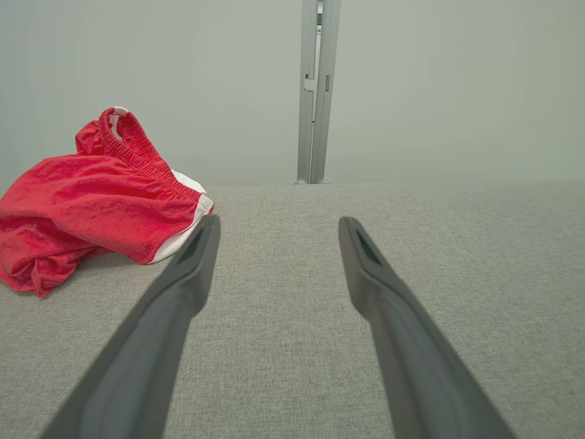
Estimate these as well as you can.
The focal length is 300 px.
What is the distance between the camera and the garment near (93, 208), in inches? 10.5
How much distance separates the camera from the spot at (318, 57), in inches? 25.8
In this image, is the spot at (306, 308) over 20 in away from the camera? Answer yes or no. no
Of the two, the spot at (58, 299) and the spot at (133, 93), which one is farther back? spot at (133, 93)
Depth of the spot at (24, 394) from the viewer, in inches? 7.3
